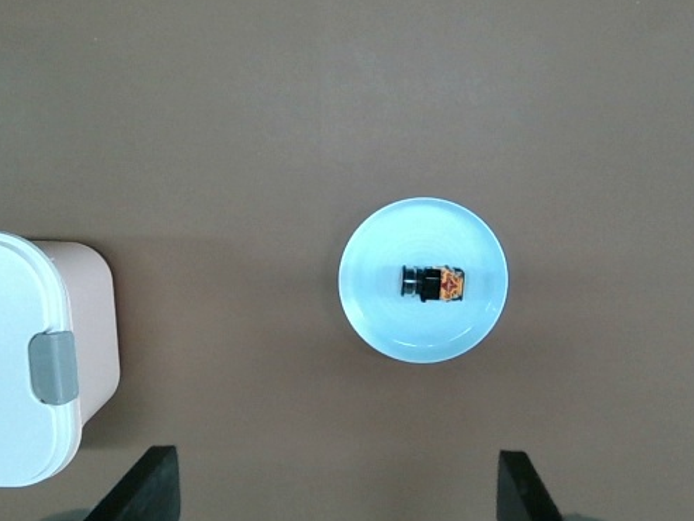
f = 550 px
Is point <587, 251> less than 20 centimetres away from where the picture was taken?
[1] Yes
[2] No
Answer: 2
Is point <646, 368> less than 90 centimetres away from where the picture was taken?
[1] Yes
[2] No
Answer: 1
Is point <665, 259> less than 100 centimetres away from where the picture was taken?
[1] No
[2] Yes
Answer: 2
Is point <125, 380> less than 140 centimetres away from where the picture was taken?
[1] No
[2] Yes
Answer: 2
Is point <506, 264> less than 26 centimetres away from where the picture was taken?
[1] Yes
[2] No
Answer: 2
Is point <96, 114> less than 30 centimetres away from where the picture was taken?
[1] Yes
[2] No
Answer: 2
